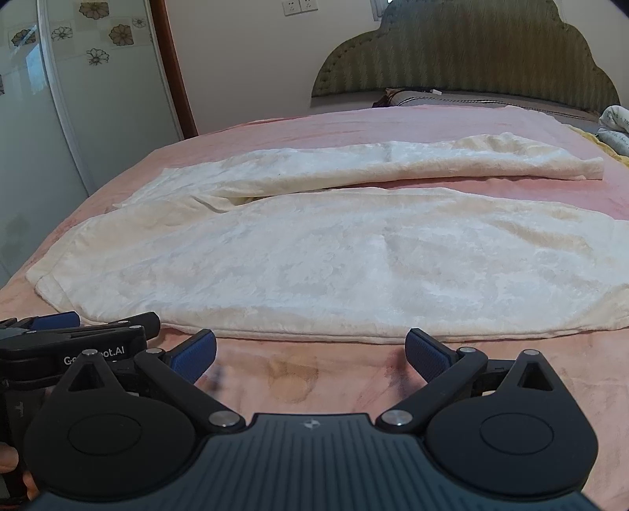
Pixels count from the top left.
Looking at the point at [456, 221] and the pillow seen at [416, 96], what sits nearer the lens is the point at [456, 221].
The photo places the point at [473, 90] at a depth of 48 inches.
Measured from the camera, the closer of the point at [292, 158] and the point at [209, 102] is the point at [292, 158].
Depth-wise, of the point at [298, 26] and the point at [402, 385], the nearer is the point at [402, 385].
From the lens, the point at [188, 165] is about 22 inches away.
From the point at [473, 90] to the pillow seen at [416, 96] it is 19 inches.
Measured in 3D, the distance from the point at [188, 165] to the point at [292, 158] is 10 inches.
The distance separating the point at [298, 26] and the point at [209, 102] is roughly 27 inches.
